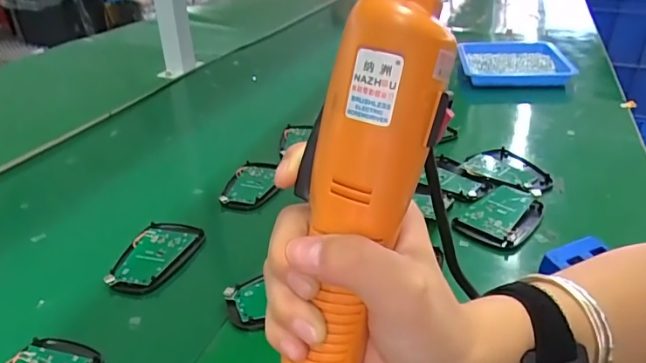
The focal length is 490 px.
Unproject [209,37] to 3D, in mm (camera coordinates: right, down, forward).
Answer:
(-318, -404, 1374)

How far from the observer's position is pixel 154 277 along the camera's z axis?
1.398 feet

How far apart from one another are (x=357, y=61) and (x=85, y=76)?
3.727ft

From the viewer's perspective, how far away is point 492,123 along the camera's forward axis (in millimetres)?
837

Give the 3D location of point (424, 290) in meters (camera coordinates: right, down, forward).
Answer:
(0.037, 0.040, 0.179)

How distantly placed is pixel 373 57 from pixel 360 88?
0.037ft

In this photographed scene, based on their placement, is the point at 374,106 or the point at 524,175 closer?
the point at 374,106

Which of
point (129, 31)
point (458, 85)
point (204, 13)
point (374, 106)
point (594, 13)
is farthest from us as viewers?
point (594, 13)

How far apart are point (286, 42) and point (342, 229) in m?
1.104

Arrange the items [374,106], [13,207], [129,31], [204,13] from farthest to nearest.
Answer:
[204,13], [129,31], [13,207], [374,106]

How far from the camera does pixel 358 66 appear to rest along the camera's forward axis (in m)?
0.167

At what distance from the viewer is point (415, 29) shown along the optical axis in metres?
0.161

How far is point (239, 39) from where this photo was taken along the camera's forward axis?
1382 millimetres

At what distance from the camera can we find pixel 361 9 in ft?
0.555

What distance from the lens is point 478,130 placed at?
2.786ft

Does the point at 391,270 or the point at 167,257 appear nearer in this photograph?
the point at 391,270

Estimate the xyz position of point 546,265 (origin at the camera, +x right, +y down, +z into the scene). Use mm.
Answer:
(172, 65, 378)

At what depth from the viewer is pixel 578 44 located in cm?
123.7

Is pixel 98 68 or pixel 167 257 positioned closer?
pixel 167 257

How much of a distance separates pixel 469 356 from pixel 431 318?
41 mm

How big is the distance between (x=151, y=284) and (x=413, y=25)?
0.348 metres

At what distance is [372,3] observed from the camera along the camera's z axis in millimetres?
167

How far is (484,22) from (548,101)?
2.110 ft
